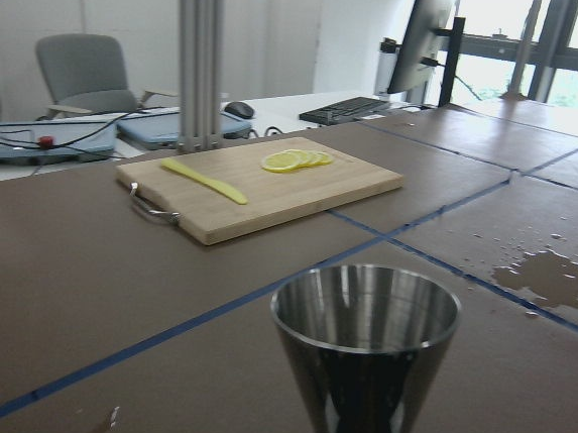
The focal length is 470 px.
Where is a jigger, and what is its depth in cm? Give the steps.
Position in the image: (361, 395)
Opposite edges: (288, 359), (441, 359)
Size in the image = 441 − 288 = 153 px
Physical size ≈ 6.3 cm
Depth = focal length × physical size ÷ size in the image = 470 × 6.3 ÷ 153 = 19.4 cm
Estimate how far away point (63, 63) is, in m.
1.940
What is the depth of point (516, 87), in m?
1.520
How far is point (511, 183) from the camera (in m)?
0.761
